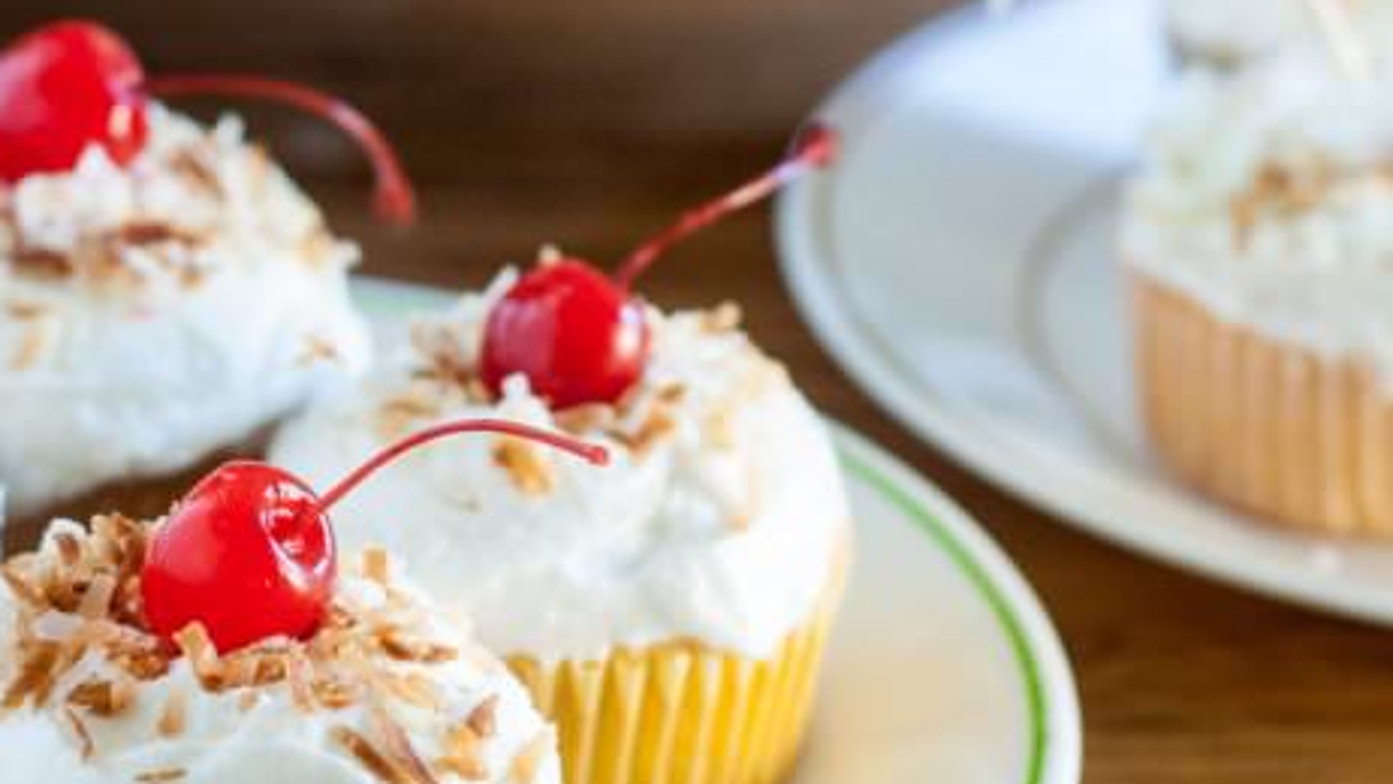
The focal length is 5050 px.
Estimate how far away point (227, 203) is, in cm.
66.3
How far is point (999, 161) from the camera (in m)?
0.85
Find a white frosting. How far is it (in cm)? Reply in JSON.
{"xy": [236, 770], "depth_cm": 53.6}
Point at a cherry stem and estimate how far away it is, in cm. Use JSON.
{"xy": [459, 432], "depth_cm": 59.7}
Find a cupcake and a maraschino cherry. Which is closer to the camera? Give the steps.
Cupcake: pixel (619, 550), depth: about 60.6 cm
Maraschino cherry: pixel (275, 541), depth: about 55.0 cm
Compare the depths: 55.0 < 60.6
Closer to the camera: maraschino cherry
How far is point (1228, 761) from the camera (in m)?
0.67
